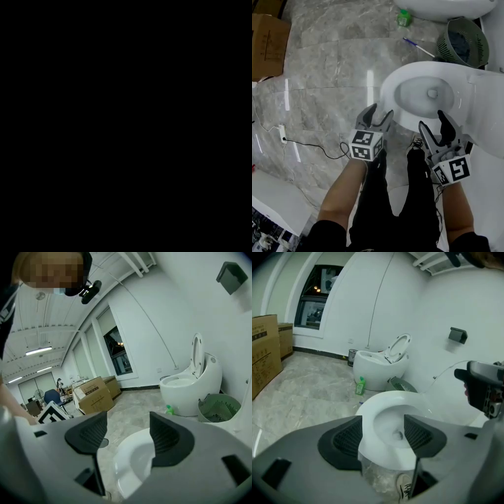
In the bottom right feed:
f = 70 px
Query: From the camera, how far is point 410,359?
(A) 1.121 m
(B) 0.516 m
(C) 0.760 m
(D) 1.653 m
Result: (A)
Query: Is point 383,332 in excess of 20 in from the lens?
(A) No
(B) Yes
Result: (B)
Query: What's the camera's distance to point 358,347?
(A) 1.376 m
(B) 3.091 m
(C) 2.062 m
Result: (A)
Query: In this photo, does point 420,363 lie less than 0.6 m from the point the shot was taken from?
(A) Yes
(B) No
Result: (B)
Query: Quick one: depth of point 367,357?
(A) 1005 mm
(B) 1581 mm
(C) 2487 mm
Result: (A)
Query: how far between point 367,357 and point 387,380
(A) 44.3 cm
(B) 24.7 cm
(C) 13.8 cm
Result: (A)
